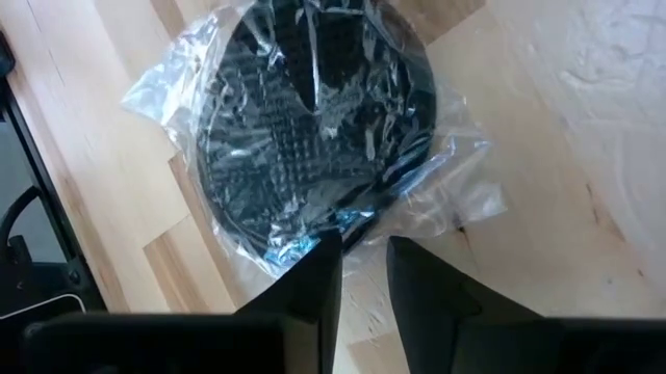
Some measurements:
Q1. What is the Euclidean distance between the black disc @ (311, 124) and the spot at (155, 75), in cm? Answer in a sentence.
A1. The black disc @ (311, 124) and the spot at (155, 75) are 8.4 centimeters apart.

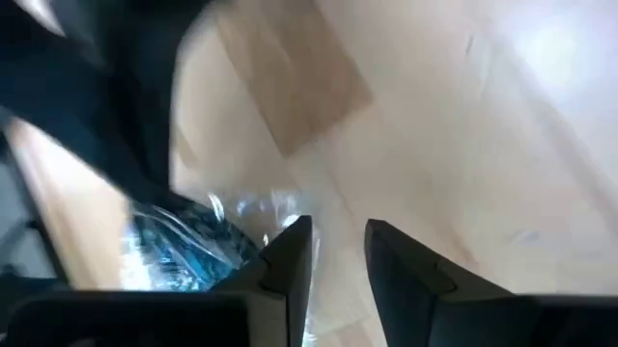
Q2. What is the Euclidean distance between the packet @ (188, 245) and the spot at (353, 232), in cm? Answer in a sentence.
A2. The packet @ (188, 245) and the spot at (353, 232) are 8.0 centimeters apart.

